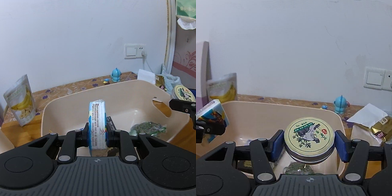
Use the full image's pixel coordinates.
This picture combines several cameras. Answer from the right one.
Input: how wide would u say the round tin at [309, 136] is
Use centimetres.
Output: About 4 centimetres across.
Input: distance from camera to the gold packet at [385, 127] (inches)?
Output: About 15 inches.
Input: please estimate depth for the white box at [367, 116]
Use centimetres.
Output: It's about 42 centimetres away.
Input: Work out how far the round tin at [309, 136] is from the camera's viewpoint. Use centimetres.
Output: 13 centimetres from the camera.
